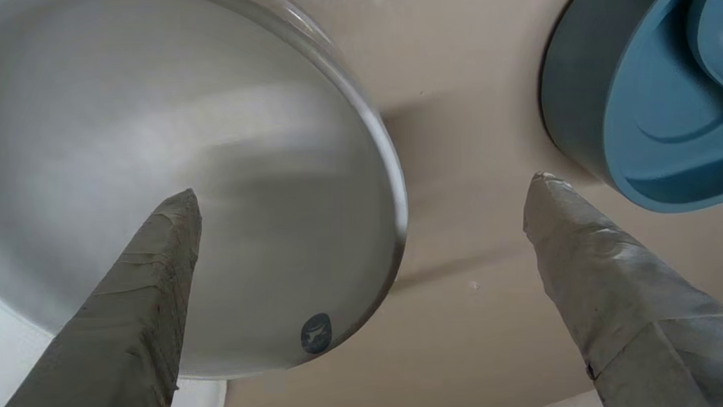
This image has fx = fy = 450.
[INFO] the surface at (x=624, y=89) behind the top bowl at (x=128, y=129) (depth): 5.0 cm
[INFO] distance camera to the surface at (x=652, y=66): 21.8 cm
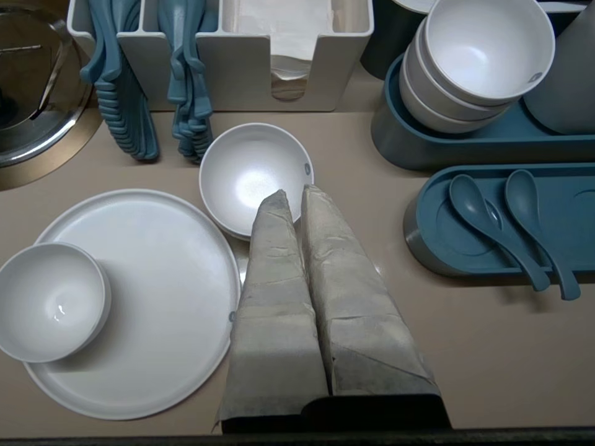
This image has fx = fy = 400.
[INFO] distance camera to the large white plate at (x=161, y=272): 44.6 cm
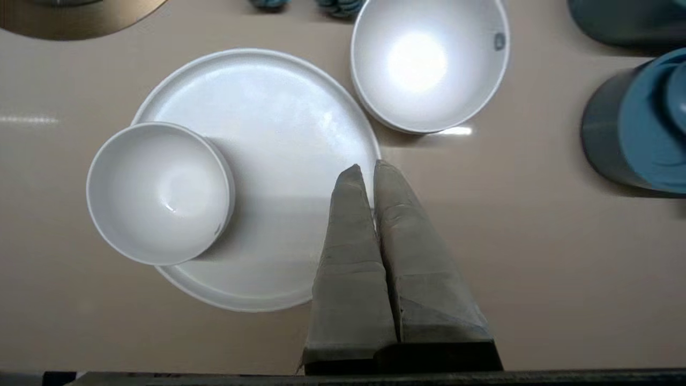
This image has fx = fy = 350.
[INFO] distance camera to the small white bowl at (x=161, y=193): 34.0 cm
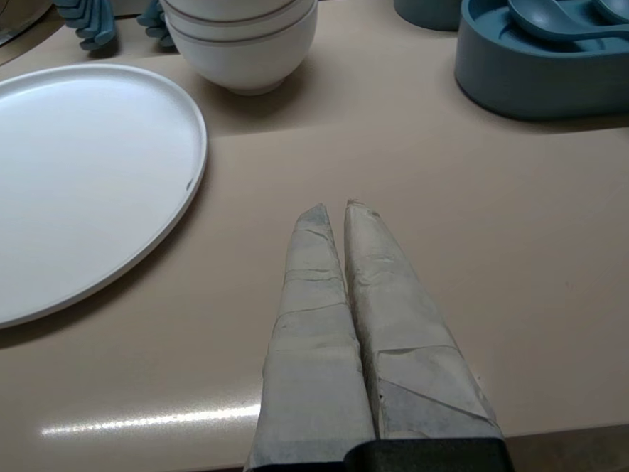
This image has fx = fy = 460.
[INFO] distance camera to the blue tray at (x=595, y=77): 30.3 cm
